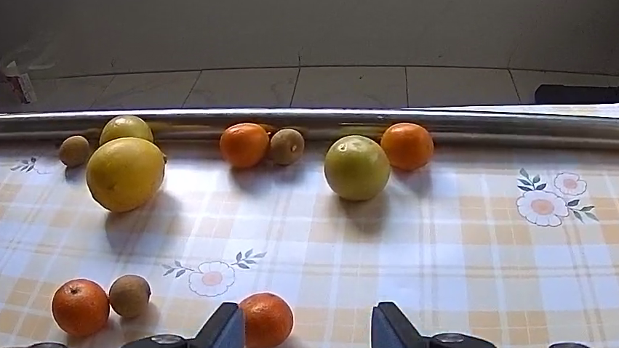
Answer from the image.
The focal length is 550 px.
Question: To move the small orange at column 406, row 142 away from the middle of the image, do I slide it left or right?
Answer: Right

Question: Which direction would be a mistaken instruction for sliding from the tangerine at column 244, row 142 over to the small orange at column 406, row 142 in this image, left or right?
Answer: Left

Question: Splitting the picture with one vertical line so the tangerine at column 244, row 142 and the big yellow fruit at column 127, row 168 land on different sides, which side gets the tangerine at column 244, row 142: right or left?
Answer: Right

Question: If you read the photo like a line of English text, does the big yellow fruit at column 127, row 168 come before or after the middle?
Answer: Before

